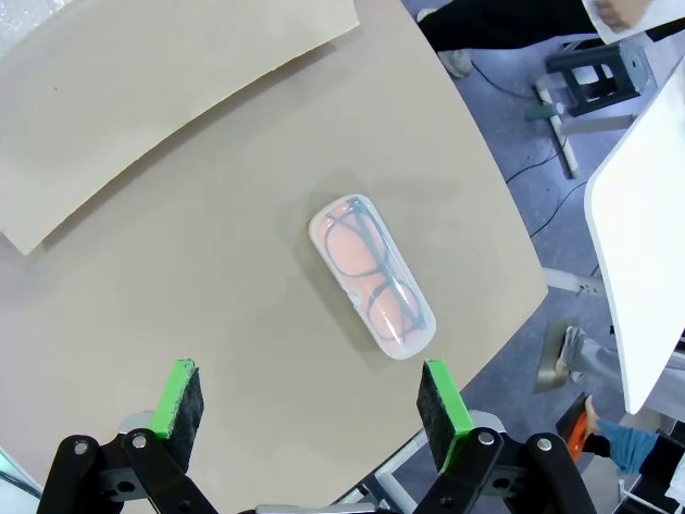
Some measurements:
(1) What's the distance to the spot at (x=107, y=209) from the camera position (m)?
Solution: 0.273m
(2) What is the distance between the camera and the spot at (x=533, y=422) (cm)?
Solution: 170.4cm
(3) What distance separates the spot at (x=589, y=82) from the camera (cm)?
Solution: 170.0cm
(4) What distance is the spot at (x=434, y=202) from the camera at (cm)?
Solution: 38.2cm
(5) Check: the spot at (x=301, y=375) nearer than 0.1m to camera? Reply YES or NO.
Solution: NO
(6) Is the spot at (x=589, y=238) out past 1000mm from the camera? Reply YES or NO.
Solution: YES
